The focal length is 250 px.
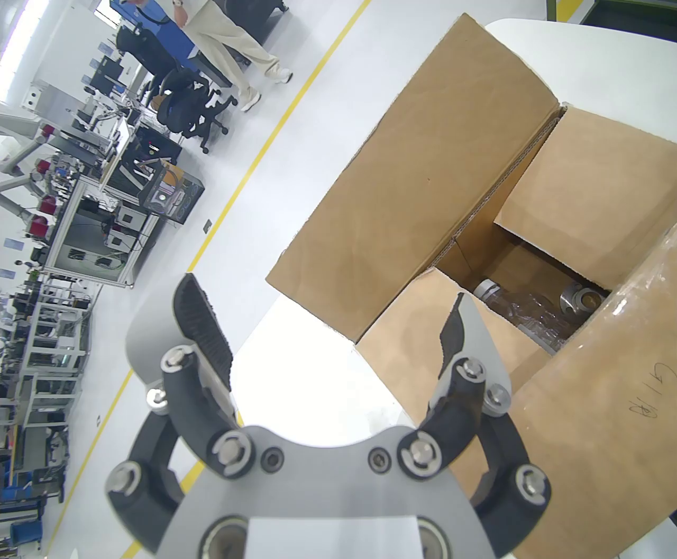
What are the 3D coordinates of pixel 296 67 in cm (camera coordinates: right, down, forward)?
(-27.4, -180.8, 204.6)

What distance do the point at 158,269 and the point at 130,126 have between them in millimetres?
1487

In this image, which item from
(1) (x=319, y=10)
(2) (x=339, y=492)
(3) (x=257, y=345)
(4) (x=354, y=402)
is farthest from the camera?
(1) (x=319, y=10)

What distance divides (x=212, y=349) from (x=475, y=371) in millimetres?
92

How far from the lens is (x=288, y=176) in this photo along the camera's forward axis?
66.81 inches

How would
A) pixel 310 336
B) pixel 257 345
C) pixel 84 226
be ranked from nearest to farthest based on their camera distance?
pixel 310 336, pixel 257 345, pixel 84 226

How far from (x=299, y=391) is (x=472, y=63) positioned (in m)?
0.542

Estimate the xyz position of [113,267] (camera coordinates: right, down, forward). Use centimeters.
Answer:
(-246.9, -16.2, 277.6)

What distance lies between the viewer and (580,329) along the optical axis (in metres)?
0.167

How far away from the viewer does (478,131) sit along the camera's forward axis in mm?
229

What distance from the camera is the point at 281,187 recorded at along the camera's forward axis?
5.626 feet

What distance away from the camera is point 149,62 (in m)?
2.139

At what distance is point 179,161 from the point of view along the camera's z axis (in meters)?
3.094

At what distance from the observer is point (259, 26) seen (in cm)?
247.6

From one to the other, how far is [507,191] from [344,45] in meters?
2.203

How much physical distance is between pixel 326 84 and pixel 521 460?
7.248ft

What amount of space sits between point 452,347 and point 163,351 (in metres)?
0.106

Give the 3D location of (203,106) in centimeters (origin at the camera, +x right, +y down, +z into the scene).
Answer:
(-126.5, -177.0, 245.3)

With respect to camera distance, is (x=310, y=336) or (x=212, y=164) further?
(x=212, y=164)

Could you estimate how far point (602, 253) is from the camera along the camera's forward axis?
201mm

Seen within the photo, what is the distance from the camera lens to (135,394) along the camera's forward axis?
7.304 feet

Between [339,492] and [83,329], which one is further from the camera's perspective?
[83,329]

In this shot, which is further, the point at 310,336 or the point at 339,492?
the point at 310,336
